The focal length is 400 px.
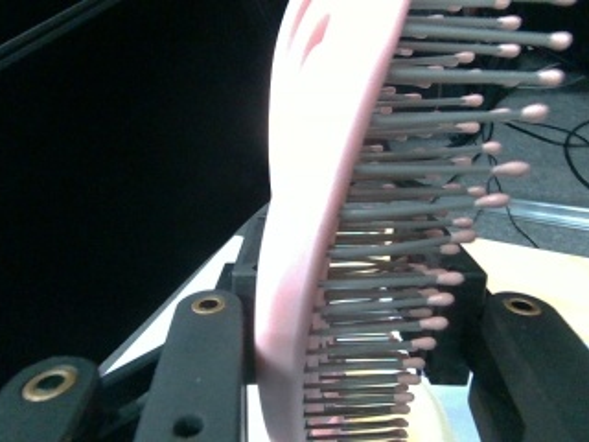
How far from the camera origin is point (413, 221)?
0.071 m

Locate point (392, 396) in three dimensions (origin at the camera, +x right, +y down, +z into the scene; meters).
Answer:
(0.020, 0.036, 0.081)

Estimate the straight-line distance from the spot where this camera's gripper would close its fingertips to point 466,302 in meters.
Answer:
0.044

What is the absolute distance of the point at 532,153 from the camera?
1382mm

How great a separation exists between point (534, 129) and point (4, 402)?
5.698 feet

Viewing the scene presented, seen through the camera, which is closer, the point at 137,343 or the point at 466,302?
the point at 466,302

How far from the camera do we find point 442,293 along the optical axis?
0.073 metres

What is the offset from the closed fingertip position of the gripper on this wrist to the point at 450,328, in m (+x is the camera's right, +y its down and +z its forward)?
(0.019, 0.014, -0.036)

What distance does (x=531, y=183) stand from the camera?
129.1cm

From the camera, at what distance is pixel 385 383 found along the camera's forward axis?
0.080 metres

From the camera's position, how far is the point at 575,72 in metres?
1.521

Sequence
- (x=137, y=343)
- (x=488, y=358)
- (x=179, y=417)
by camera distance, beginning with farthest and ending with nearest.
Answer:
(x=137, y=343), (x=488, y=358), (x=179, y=417)

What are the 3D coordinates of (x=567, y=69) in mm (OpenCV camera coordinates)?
(1069, -594, 1534)

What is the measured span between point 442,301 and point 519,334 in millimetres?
13

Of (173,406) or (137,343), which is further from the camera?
(137,343)

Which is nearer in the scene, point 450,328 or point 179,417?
point 179,417

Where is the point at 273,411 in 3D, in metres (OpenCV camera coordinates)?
(-0.004, 0.034, 0.072)

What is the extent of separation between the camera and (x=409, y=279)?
0.071 m

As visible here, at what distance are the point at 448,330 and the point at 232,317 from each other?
0.136 feet

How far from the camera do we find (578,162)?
1.257 metres

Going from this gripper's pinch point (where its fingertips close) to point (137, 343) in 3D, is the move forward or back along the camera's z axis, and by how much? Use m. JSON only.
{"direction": "forward", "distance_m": 0.408}

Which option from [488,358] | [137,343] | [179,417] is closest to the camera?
[179,417]

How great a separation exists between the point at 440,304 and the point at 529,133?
166.7 centimetres

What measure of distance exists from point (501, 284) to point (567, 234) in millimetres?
921

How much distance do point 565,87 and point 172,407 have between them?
193.9 centimetres

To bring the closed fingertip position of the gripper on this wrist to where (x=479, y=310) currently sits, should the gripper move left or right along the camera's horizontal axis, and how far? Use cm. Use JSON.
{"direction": "right", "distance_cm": 2.5}

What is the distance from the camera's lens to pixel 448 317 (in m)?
0.076
